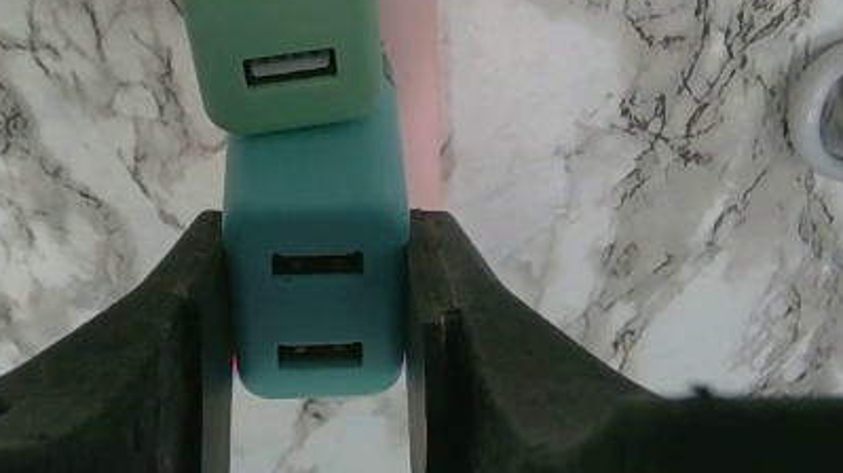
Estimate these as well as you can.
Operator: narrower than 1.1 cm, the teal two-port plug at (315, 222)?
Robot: no
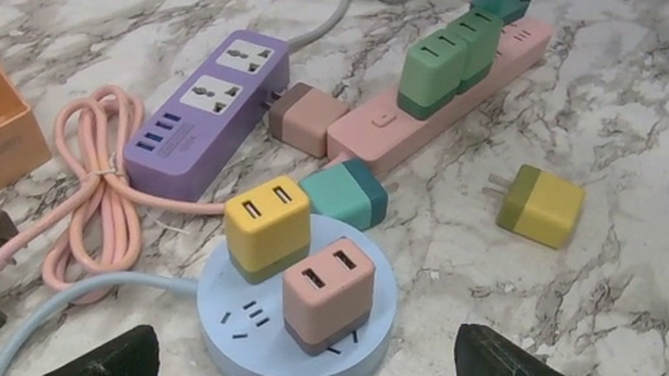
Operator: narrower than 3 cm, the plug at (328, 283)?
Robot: no
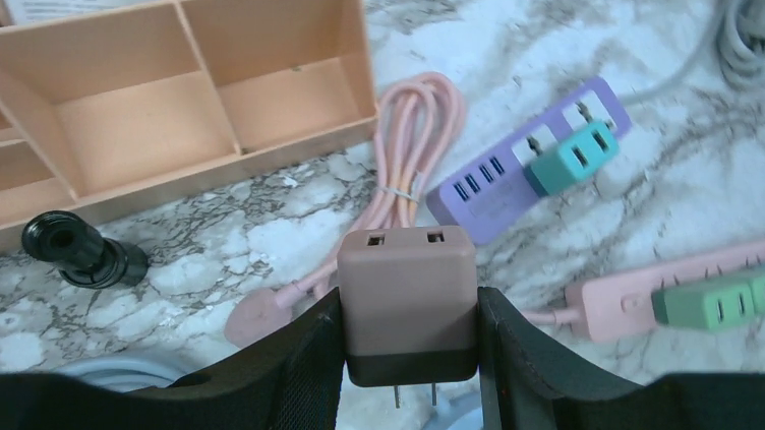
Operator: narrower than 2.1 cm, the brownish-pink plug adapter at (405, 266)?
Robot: no
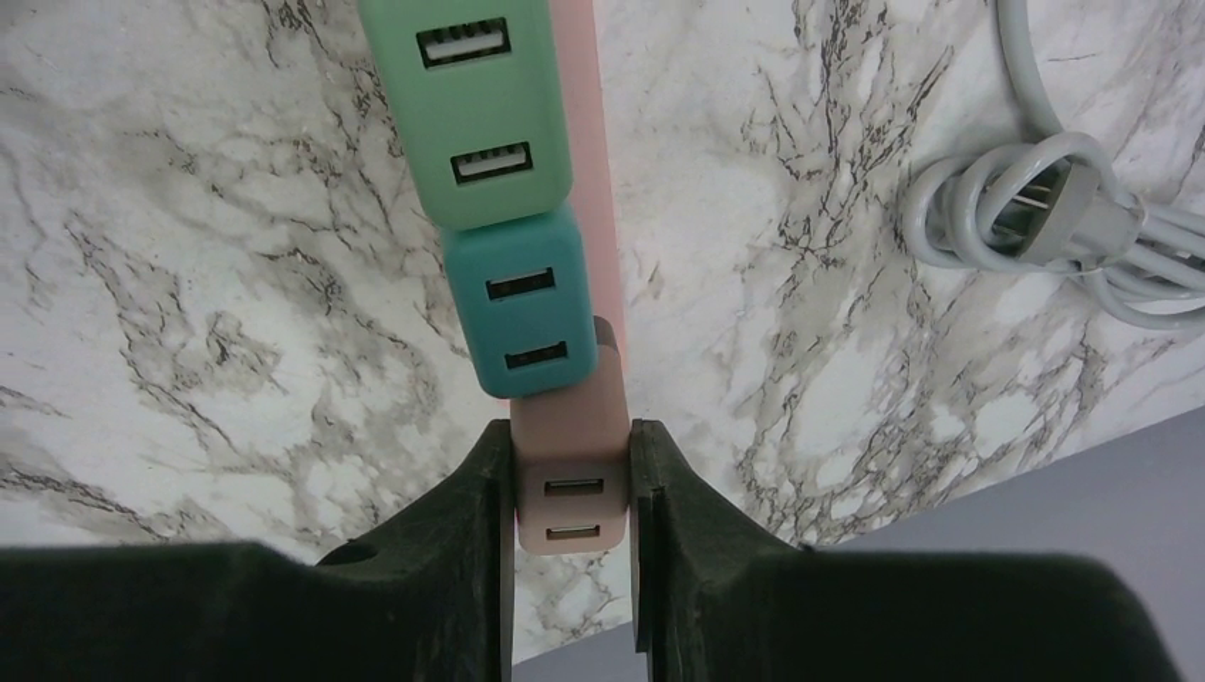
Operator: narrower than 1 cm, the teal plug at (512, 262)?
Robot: no
